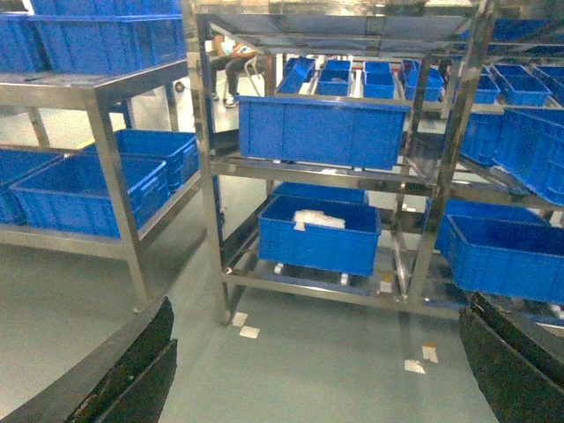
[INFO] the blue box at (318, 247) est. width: 1.3 ft
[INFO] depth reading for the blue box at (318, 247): 4.1 ft
